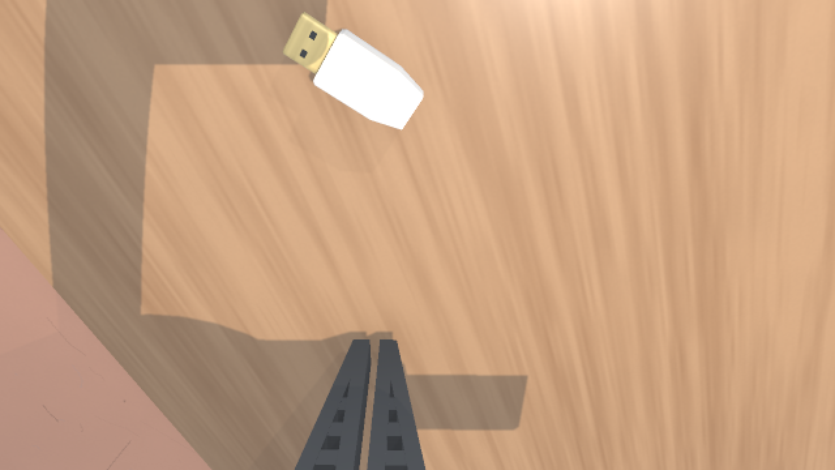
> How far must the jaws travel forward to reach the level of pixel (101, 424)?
0.7 centimeters
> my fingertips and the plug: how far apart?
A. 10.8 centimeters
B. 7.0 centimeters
B. 7.0 centimeters
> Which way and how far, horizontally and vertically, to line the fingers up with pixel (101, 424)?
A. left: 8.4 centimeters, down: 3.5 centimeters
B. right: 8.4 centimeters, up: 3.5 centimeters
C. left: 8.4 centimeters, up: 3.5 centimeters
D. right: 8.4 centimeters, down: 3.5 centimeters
A. left: 8.4 centimeters, down: 3.5 centimeters
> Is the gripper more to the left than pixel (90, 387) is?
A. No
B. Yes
A. No
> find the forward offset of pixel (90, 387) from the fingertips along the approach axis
0.6 centimeters
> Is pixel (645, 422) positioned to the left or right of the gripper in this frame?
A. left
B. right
B. right
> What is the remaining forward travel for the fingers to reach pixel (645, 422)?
0.5 centimeters
